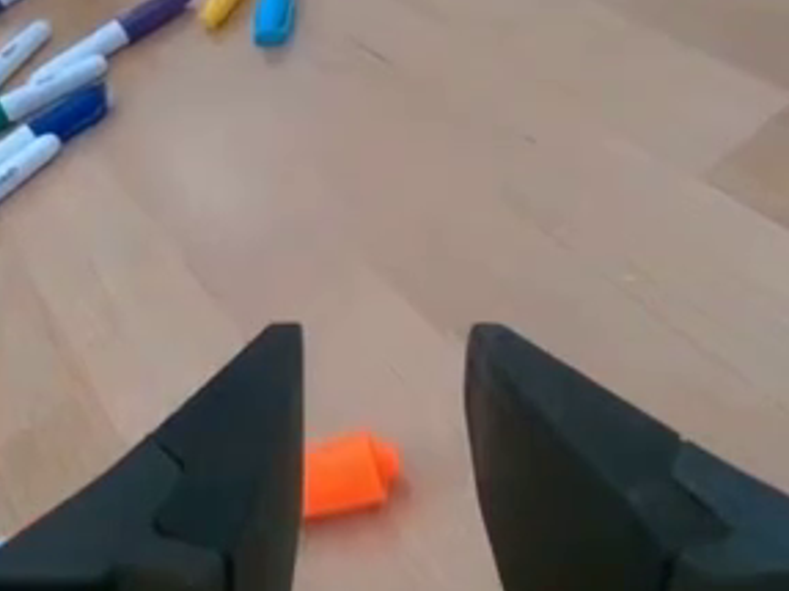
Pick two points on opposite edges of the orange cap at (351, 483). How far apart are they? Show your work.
True size ≈ 1.9 cm
Edge pixels: (343, 435), (357, 511)
Size in the image = √((357 - 343)² + (511 - 435)²) = 77 px
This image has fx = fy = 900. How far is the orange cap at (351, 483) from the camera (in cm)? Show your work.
Depth = focal length × true size / size in the image = 900 × 1.9 / 77 = 22.2 cm
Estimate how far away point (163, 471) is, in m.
0.07
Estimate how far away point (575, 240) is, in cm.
26.8
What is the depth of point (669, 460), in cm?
7.2
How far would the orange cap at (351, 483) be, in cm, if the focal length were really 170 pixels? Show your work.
Depth = focal length × true size / size in the image = 170 × 1.9 / 77 = 4.2 cm
